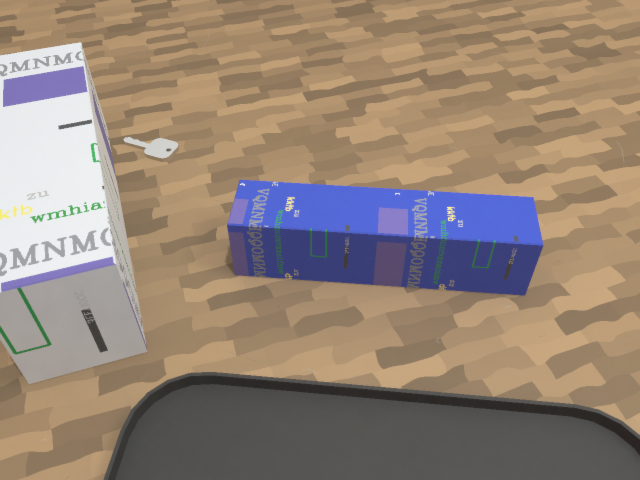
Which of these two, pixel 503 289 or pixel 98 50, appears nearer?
pixel 503 289

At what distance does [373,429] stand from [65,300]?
0.539 feet

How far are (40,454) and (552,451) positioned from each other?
0.252 meters

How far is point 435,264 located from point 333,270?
6.0cm

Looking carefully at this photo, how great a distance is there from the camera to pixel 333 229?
35.6 centimetres

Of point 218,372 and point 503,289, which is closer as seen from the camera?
point 218,372

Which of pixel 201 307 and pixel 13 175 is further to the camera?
pixel 201 307

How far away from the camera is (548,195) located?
442 mm

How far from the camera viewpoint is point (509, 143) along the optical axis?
48.3 cm

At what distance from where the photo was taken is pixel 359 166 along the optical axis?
46.5cm

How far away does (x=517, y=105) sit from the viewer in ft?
1.698

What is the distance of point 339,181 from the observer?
453mm

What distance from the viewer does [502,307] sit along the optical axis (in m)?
0.374

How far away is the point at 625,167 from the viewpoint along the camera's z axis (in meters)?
0.463

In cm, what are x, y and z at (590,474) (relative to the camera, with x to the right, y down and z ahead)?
(12.9, 11.2, 30.1)

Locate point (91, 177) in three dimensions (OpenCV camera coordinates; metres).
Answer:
(-0.124, -0.034, 0.342)

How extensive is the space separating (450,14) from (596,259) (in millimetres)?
330
